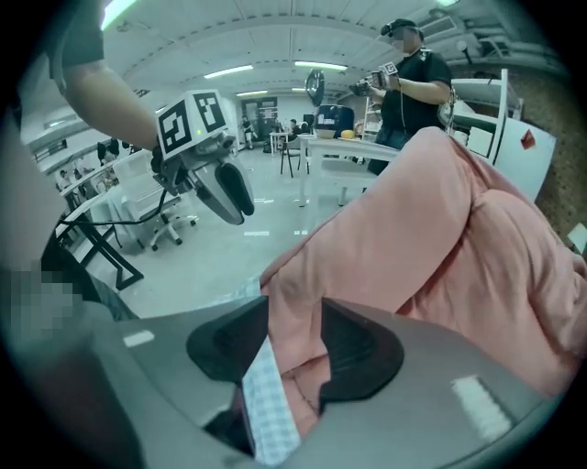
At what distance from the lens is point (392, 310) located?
0.513 feet

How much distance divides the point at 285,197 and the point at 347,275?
177.6cm

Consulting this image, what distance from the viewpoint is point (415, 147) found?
0.449 feet

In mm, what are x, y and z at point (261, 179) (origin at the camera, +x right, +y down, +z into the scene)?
(-658, -952, 2427)

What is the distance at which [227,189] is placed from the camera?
0.717 feet

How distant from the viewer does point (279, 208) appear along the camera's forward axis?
1623 millimetres

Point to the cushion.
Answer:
[440, 238]

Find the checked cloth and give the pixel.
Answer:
[271, 402]

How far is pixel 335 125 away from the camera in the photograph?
74.6cm

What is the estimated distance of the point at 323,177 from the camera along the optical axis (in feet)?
2.610

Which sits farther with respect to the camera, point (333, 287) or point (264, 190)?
point (264, 190)

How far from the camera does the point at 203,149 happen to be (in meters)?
0.148

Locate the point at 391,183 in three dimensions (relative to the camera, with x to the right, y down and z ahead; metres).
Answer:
(0.111, -0.055, 0.141)

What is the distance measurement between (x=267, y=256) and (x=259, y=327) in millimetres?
1002

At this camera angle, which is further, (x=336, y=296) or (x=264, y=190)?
(x=264, y=190)

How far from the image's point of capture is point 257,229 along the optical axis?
4.317 feet

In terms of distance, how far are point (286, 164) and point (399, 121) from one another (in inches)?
104.69

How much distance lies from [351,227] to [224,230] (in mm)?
1401

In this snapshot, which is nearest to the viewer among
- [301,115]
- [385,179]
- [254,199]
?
[385,179]
